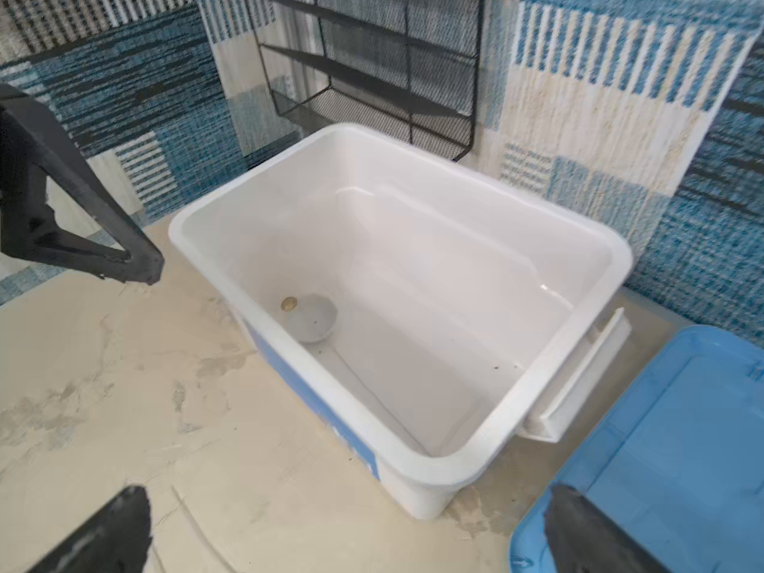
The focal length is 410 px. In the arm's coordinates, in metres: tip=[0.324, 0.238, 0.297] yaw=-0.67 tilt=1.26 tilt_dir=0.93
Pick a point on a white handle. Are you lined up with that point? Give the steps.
White handle: at (566, 394)
Spot straight below the gripper: below the picture
Error right in the picture ~ 0.113 m
Error up in the picture ~ 0.086 m
Picture right, in the arm's axes = (cos(yaw), sin(yaw)) = (cos(-0.67), sin(-0.67)) = (0.784, -0.621)
Picture up, in the arm's axes = (-sin(yaw), cos(yaw)) = (0.621, 0.784)
Move = error right * picture right + error up * picture up = 0.113 * (0.784, -0.621) + 0.086 * (0.621, 0.784) = (0.142, -0.003) m
Goal = tip + move = (0.324, 0.238) + (0.142, -0.003) = (0.466, 0.235) m
Length of the move = sqrt(0.142**2 + (-0.003)**2) = 0.142 m
Lined up (within 0.02 m)? 0.142 >= 0.02, so no
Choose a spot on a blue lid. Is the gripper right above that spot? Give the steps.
Blue lid: at (758, 476)
Spot straight below the gripper: below the picture
Error right in the picture ~ 0.319 m
Error up in the picture ~ 0.098 m
Picture right, in the arm's axes = (cos(yaw), sin(yaw)) = (cos(-0.67), sin(-0.67)) = (0.784, -0.621)
Picture up, in the arm's axes = (-sin(yaw), cos(yaw)) = (0.621, 0.784)
Move = error right * picture right + error up * picture up = 0.319 * (0.784, -0.621) + 0.098 * (0.621, 0.784) = (0.311, -0.121) m
Goal = tip + move = (0.324, 0.238) + (0.311, -0.121) = (0.635, 0.117) m
Length of the move = sqrt(0.311**2 + (-0.121)**2) = 0.334 m
Lined up (within 0.02 m)? 0.334 >= 0.02, so no
